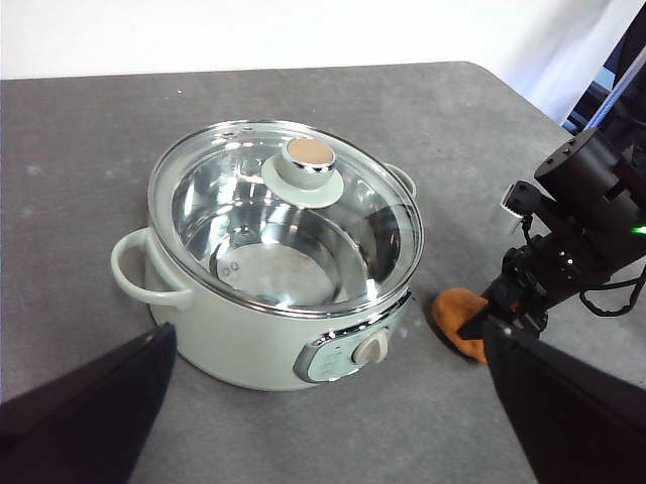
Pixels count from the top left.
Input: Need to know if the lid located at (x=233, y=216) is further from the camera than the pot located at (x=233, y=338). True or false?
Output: true
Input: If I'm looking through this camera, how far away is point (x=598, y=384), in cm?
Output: 9.1 centimeters
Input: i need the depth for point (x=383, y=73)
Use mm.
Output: 944 millimeters
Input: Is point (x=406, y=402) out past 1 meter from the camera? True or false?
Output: false
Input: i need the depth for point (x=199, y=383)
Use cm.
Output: 41.7 centimeters
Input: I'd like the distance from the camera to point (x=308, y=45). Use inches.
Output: 34.1 inches
